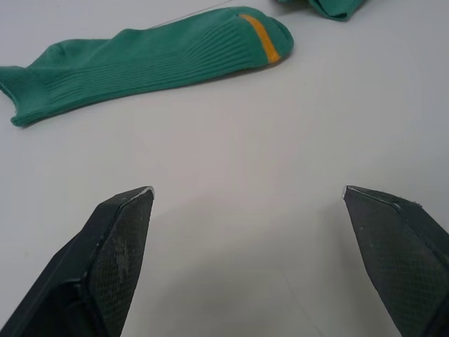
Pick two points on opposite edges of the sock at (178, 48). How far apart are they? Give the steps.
Real size ≈ 20.7 cm
Edge pixels: (5, 93), (281, 23)
Size in pixels = √((281 - 5)² + (93 - 23)²) = 285 px
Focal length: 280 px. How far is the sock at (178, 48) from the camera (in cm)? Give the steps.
Distance = focal length × real size / size in pixels = 280 × 20.7 / 285 = 20.3 cm
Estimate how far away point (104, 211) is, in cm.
7.1
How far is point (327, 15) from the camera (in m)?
0.21
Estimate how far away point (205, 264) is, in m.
0.12
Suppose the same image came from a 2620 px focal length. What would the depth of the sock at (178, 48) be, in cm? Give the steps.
Distance = focal length × real size / size in pixels = 2620 × 20.7 / 285 = 190.3 cm
